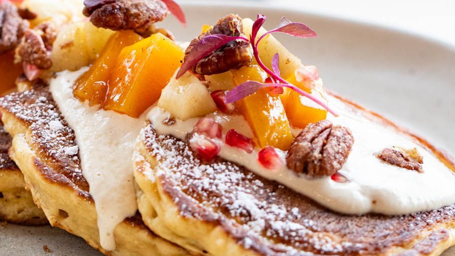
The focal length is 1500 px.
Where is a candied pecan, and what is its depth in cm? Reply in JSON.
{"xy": [127, 13], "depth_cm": 54.8}
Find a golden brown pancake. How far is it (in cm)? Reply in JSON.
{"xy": [287, 228], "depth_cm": 47.4}
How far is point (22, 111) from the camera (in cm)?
54.6
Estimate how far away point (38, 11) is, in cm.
59.6
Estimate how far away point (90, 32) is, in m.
0.562
